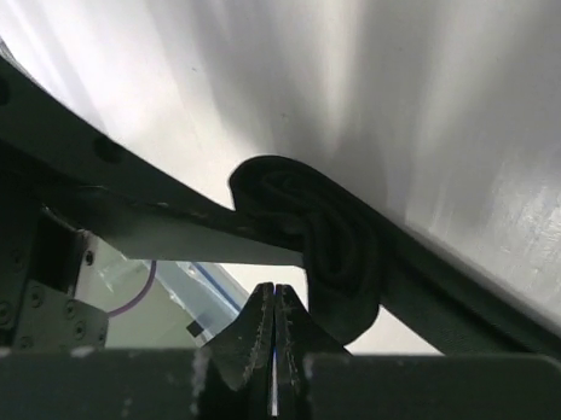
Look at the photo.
the small loose coil at pixel (316, 234) camera range: 14.9 cm
point (158, 146) z-depth: 33.0 cm
camera-to-point (358, 42) distance: 11.0 cm
point (377, 87) camera depth: 11.4 cm
point (111, 152) distance from lens: 14.0 cm
lens-to-point (516, 302) distance: 12.2 cm
closer to viewer point (364, 3) vs point (47, 48): point (364, 3)
point (364, 3) ↔ the small loose coil at pixel (316, 234) distance: 7.2 cm
